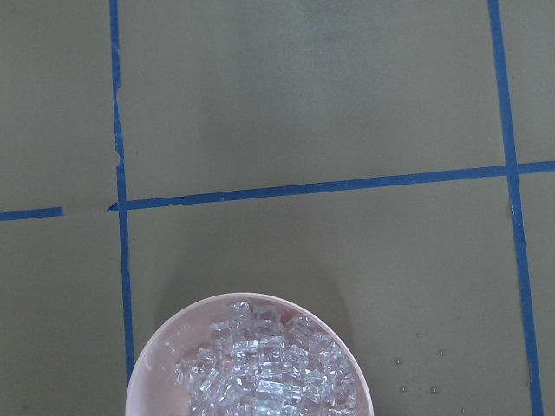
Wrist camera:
Need the closer of pixel x=513, y=73 and pixel x=72, y=133 to the camera.
Options: pixel x=513, y=73 | pixel x=72, y=133
Answer: pixel x=513, y=73
I need the actual distance from pixel x=72, y=133 to pixel x=431, y=48, not the on-screen one.
Options: 11.1 centimetres | 21.2 centimetres | 76.5 centimetres | 40.2 centimetres
Answer: 40.2 centimetres
At what distance from the camera does pixel x=112, y=258 appear?
Options: 76.8 centimetres | 132.4 centimetres | 44.5 centimetres
Answer: 44.5 centimetres
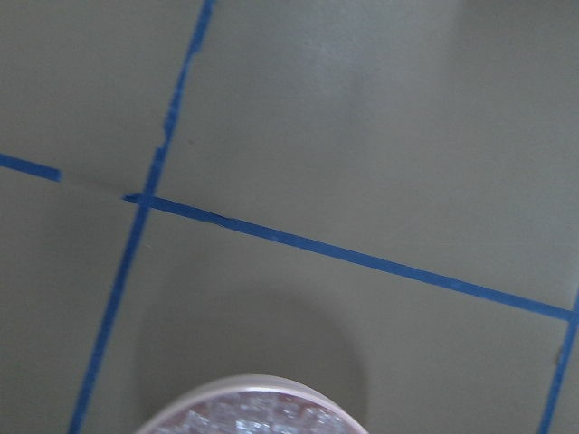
I need the actual distance from pixel x=353, y=249 to pixel x=306, y=321, not the on-screen one.
Options: 12.9 centimetres | 7.6 centimetres
Answer: 7.6 centimetres
At what distance from the camera does pixel x=555, y=83 appear?
Options: 7.7 centimetres | 22.7 centimetres | 13.2 centimetres | 38.9 centimetres
Answer: 38.9 centimetres
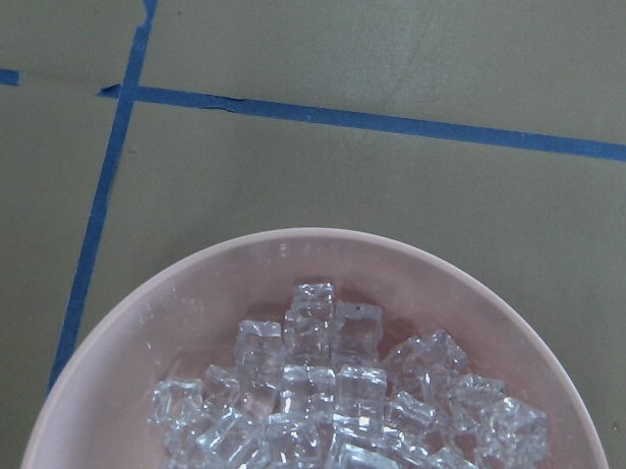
I need the actual distance from pixel x=554, y=325 to pixel x=325, y=170, not the on-screen one.
Options: 15.7 centimetres | 59.9 centimetres | 116.8 centimetres | 30.7 centimetres
Answer: 15.7 centimetres
At what distance from the camera does pixel x=87, y=182 appear?
Options: 18.4 centimetres | 28.6 centimetres
Answer: 28.6 centimetres
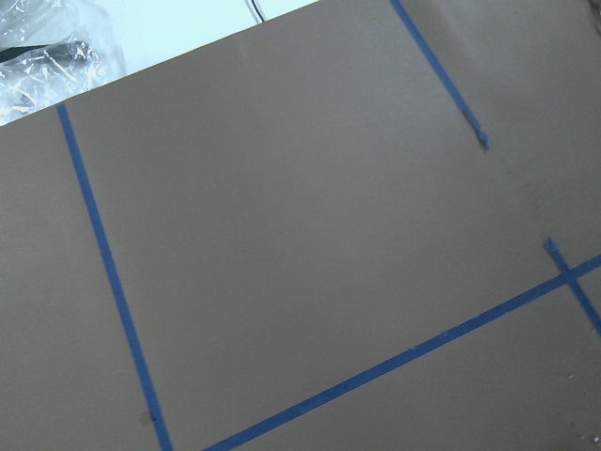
I need the actual distance from pixel x=208, y=211 to pixel x=488, y=235, not the on-screen one.
Options: 6.2 centimetres | 13.3 centimetres | 2.9 centimetres | 28.6 centimetres
Answer: 28.6 centimetres
At what distance from the camera does pixel x=323, y=67 appear?
Options: 49.9 centimetres | 89.7 centimetres | 27.8 centimetres
Answer: 49.9 centimetres
